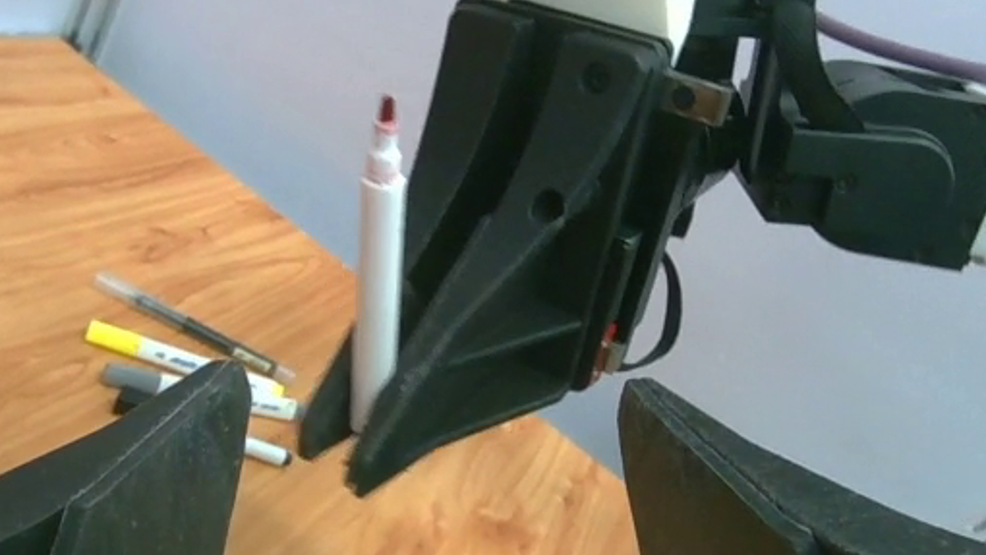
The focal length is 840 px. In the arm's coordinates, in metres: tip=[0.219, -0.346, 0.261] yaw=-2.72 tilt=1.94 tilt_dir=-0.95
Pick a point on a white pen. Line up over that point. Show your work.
White pen: pixel (381, 173)
Where the gripper would land: below the image
Gap right in the image ≈ -0.022 m
Gap up in the image ≈ 0.033 m
Image right, in the arm's axes = (cos(yaw), sin(yaw)) = (cos(-2.72), sin(-2.72)) = (-0.912, -0.409)
Image up, in the arm's axes = (-sin(yaw), cos(yaw)) = (0.409, -0.912)
Move = gap right × image right + gap up × image up = -0.022 × (-0.912, -0.409) + 0.033 × (0.409, -0.912) = (0.034, -0.021) m
New position = tip + move = (0.219, -0.346) + (0.034, -0.021) = (0.253, -0.367) m
Distance to move = √(0.034² + (-0.021)²) = 0.040 m
Lined up to begin with (within 0.02 m)? 0.040 ≥ 0.02, so no
